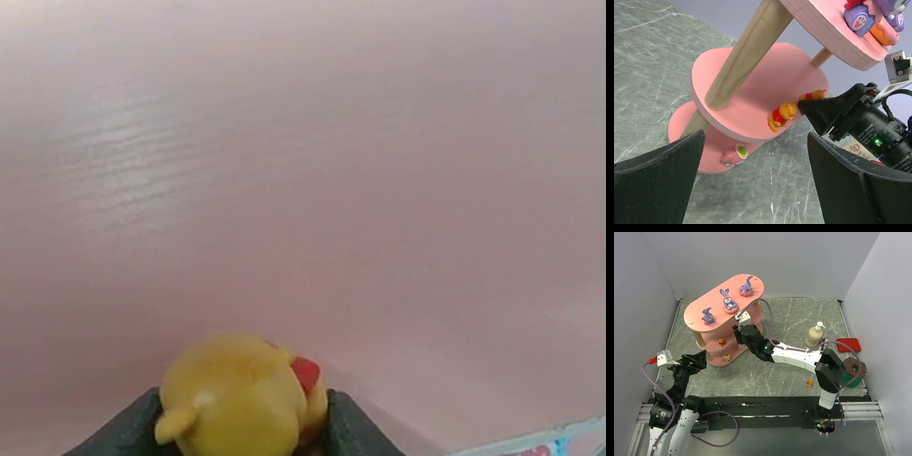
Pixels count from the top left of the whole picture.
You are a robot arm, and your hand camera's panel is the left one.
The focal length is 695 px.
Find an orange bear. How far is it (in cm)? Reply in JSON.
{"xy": [240, 410], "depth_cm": 11.8}
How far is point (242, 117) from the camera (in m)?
0.188
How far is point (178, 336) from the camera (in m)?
0.163
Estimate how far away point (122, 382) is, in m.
0.158
